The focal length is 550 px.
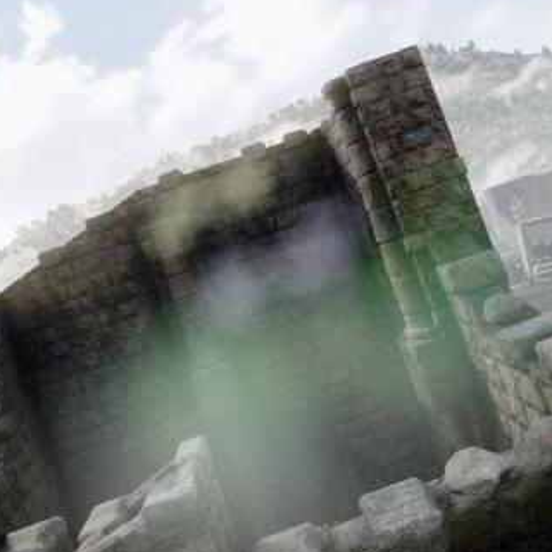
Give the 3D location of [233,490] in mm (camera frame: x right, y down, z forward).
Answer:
(-1099, 5389, 14415)

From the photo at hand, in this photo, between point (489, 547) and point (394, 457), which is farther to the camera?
point (394, 457)

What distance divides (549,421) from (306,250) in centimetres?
906

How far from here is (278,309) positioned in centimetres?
1450

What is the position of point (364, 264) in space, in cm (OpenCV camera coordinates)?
(223, -32, 1418)

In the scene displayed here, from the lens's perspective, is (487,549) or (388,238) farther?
(388,238)

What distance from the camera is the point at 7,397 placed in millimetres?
12848

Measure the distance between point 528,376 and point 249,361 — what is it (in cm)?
818

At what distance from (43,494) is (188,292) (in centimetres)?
586

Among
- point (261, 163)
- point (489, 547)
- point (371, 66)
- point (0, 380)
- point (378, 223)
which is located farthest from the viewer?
point (261, 163)

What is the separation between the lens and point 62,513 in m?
14.0

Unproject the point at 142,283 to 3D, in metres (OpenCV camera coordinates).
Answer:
(-3.49, 0.18, 14.21)

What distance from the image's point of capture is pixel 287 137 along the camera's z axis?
46.3 ft

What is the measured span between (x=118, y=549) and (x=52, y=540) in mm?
1115

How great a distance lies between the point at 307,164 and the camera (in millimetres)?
14298

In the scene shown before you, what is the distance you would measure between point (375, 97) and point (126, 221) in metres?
7.52

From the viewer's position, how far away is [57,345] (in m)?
14.2

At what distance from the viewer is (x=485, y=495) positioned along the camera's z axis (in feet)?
17.1

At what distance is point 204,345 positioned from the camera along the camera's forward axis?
45.3 feet

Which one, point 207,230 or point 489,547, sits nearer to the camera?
point 489,547

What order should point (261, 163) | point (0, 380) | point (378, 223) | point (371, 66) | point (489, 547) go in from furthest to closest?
point (261, 163) > point (0, 380) > point (378, 223) > point (371, 66) > point (489, 547)

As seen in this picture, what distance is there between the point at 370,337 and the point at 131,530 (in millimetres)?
10596

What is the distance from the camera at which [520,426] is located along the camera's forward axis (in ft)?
27.7
